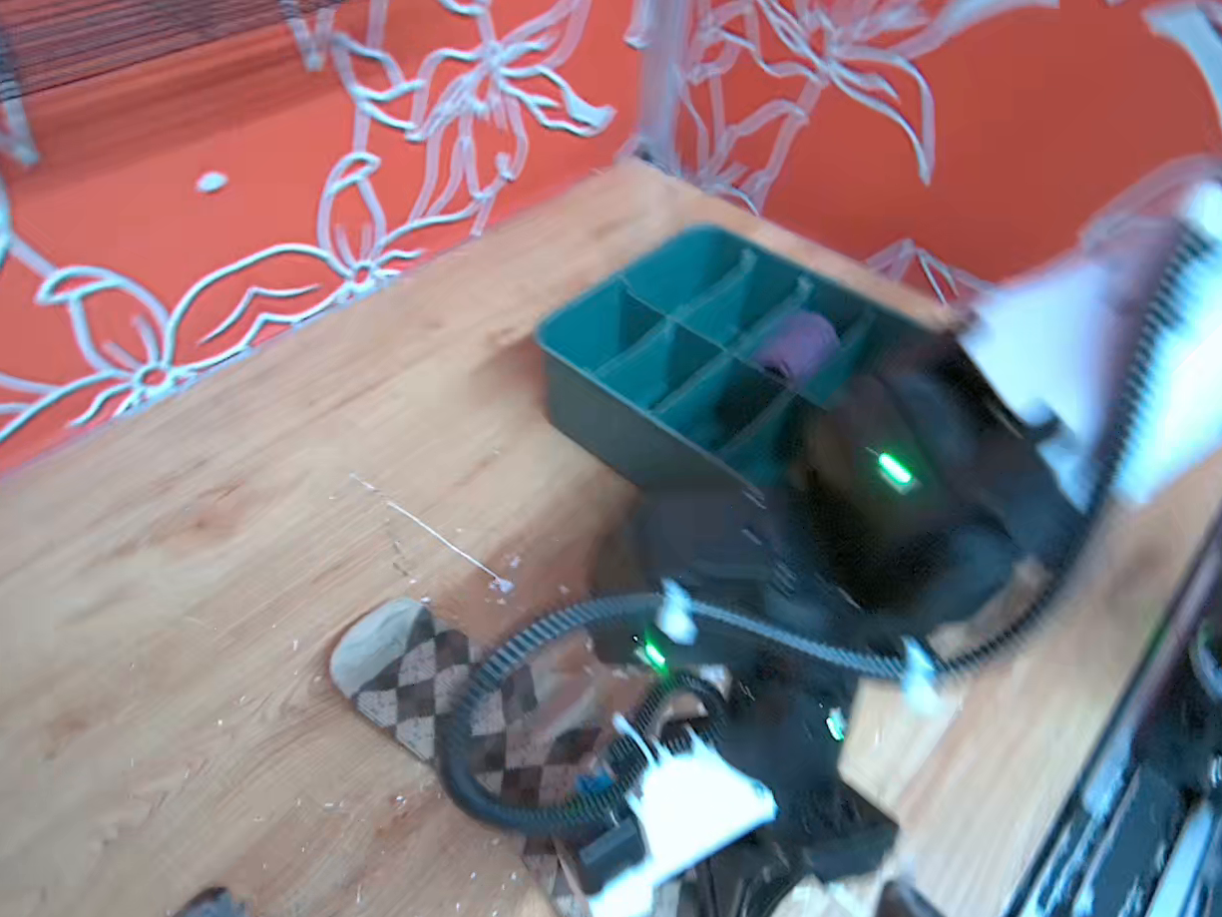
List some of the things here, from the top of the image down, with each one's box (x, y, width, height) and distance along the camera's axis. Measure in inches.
1. green compartment organizer box: [538, 227, 390, 261]; 23.0 in
2. purple rolled sock: [750, 310, 88, 74]; 21.7 in

